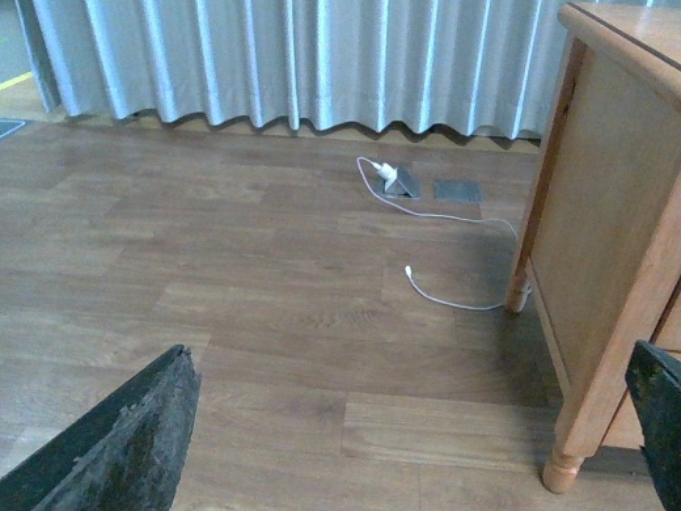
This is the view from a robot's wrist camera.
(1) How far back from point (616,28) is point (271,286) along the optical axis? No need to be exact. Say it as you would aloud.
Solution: Fifty-one centimetres
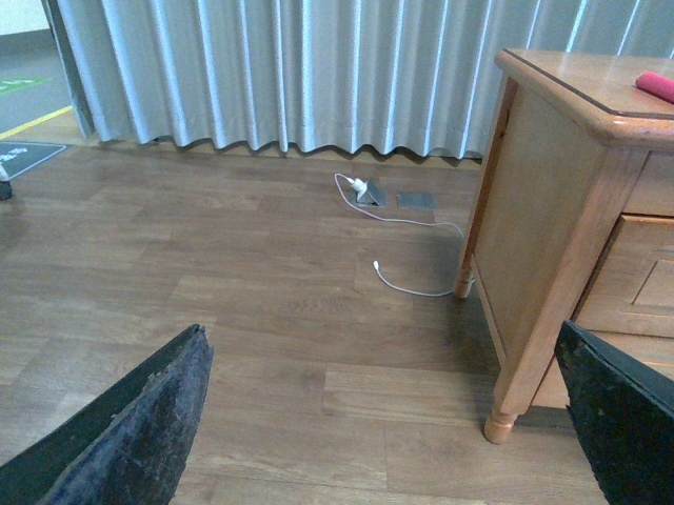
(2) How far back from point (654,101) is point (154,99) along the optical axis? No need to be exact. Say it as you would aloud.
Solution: One hundred twenty-two centimetres
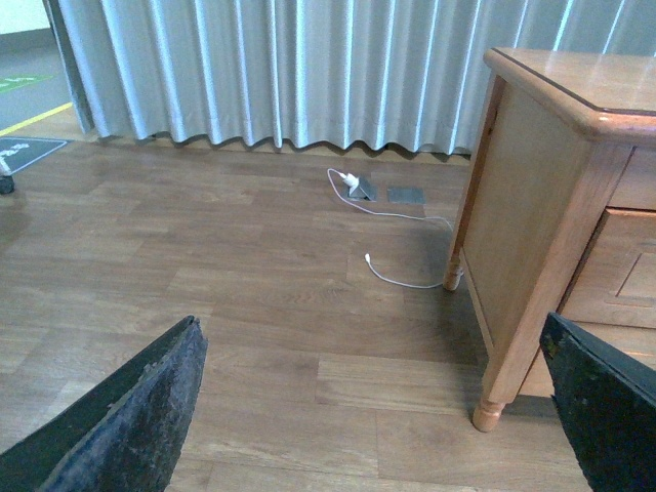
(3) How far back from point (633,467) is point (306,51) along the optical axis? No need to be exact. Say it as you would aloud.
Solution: One hundred forty-five centimetres
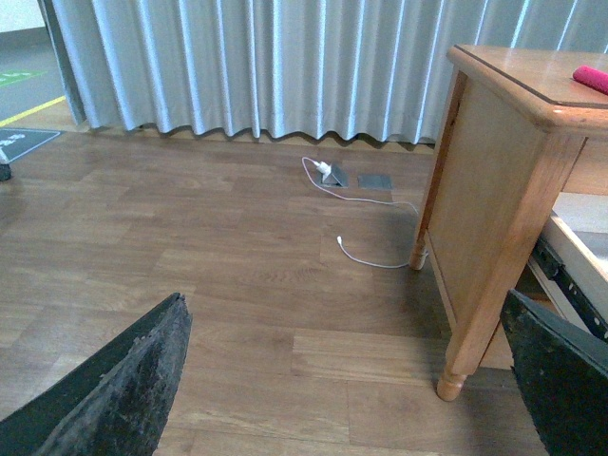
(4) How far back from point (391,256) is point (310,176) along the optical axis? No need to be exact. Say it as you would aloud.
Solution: Forty-one centimetres
